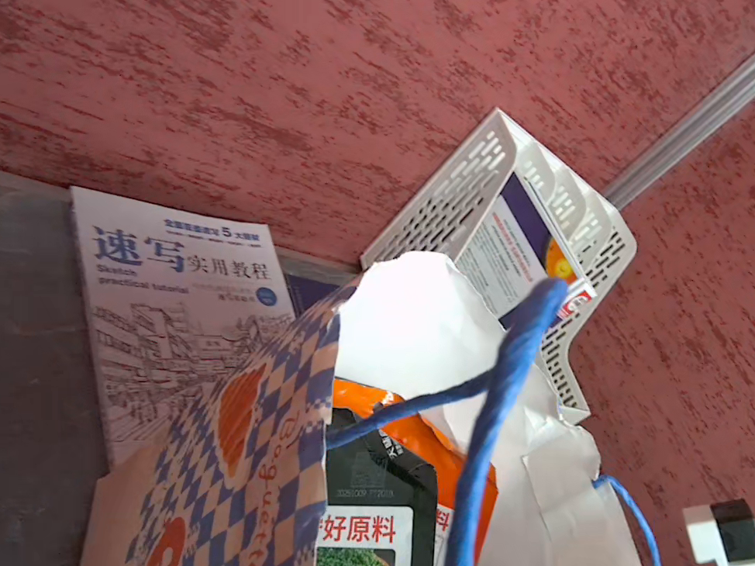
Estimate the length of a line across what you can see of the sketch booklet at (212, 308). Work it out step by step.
Real size ≈ 19.3 cm
Opposite edges: (89, 326), (290, 297)
Size in pixels = √((290 − 89)² + (326 − 297)²) = 203 px
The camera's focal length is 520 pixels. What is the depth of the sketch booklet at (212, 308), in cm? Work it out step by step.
Distance from the camera = focal length × real size / size in pixels = 520 × 19.3 / 203 = 49.4 cm
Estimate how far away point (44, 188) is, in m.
0.459
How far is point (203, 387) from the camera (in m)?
0.450
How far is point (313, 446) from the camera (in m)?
0.162
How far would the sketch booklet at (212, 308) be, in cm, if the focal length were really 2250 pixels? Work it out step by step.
Distance from the camera = focal length × real size / size in pixels = 2250 × 19.3 / 203 = 213.9 cm
